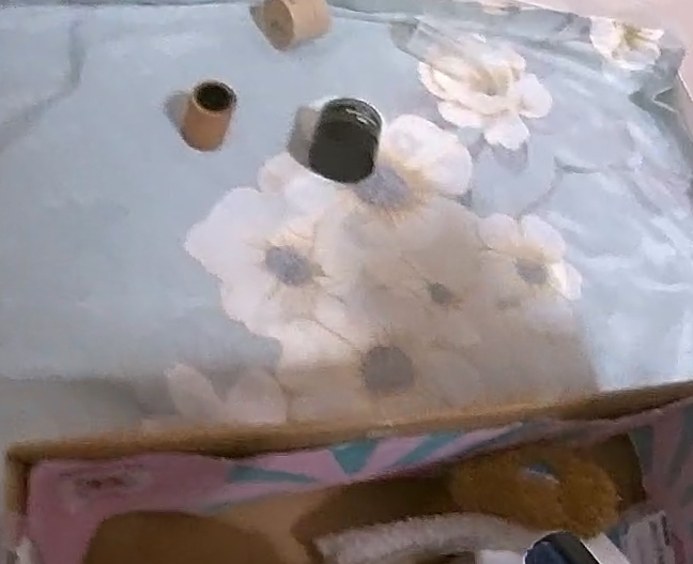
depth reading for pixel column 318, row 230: 0.350 meters
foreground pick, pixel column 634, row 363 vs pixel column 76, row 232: pixel column 76, row 232
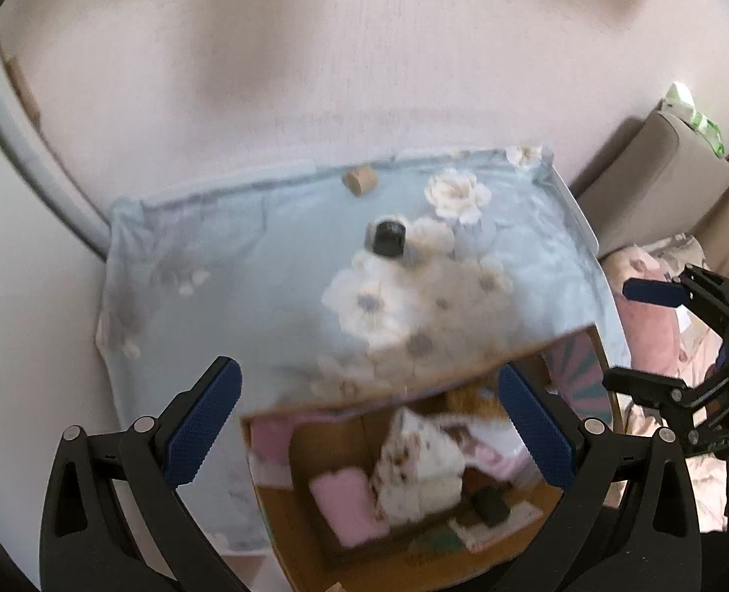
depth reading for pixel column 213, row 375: 0.091 meters
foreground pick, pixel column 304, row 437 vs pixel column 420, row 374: pixel column 304, row 437
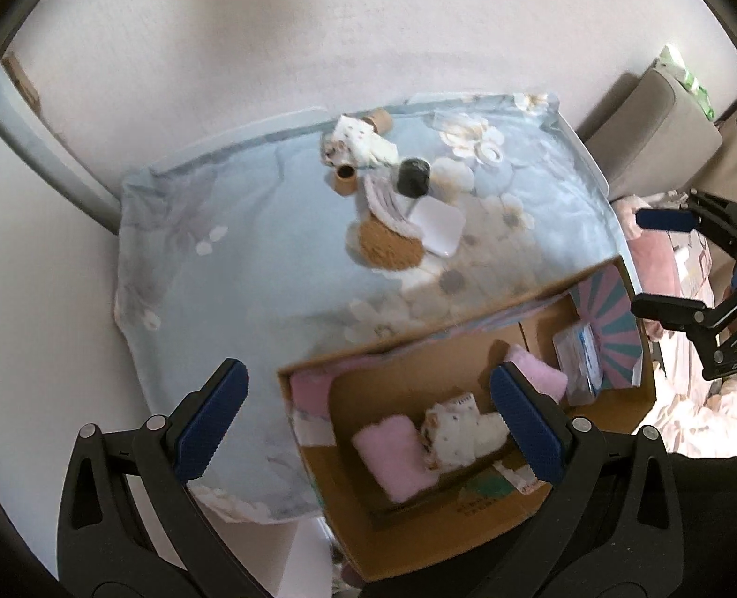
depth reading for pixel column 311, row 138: 0.310 meters
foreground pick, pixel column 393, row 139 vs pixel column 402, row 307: pixel column 402, row 307
